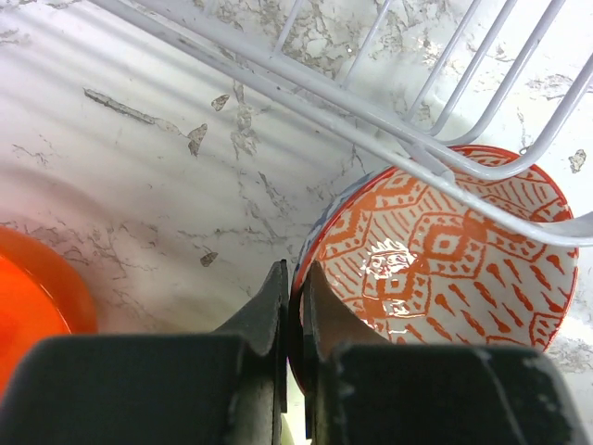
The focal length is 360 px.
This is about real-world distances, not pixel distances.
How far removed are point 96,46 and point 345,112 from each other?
119 mm

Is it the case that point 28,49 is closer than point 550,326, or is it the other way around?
point 550,326

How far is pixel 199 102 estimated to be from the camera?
0.563 ft

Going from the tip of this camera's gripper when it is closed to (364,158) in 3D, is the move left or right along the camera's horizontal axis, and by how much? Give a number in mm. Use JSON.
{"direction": "right", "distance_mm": 32}

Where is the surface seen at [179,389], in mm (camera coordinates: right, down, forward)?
(-11, 15, 32)

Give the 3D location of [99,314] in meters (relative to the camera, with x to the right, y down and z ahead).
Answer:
(-0.114, 0.051, 0.203)

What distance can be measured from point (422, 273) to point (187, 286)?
4.82 inches

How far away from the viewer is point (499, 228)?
15.6cm

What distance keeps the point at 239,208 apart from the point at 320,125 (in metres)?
0.057

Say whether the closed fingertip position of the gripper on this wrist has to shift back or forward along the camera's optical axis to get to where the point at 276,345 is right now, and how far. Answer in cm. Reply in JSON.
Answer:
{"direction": "back", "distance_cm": 8.2}

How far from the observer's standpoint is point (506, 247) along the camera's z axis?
0.155 meters

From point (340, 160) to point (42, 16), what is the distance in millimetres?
152

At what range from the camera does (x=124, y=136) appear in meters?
0.177

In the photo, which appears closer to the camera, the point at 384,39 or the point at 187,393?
the point at 187,393

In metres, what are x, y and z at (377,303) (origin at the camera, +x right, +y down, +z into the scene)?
(0.037, 0.039, 0.178)

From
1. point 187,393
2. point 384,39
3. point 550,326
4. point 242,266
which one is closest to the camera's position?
point 187,393

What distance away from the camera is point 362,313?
6.95 inches

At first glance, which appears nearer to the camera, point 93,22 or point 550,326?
point 550,326

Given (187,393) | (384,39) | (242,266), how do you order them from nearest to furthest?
(187,393), (384,39), (242,266)

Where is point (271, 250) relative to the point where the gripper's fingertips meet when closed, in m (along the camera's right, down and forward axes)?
(-0.014, -0.004, 0.041)

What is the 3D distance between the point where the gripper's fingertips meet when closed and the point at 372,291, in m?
0.047

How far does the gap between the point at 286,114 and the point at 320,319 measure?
0.374 ft

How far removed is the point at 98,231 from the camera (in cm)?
19.0

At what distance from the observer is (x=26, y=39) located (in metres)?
0.167

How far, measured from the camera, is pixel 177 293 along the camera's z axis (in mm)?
198

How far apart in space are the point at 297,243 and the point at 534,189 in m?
0.107

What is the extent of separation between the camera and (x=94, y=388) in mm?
32
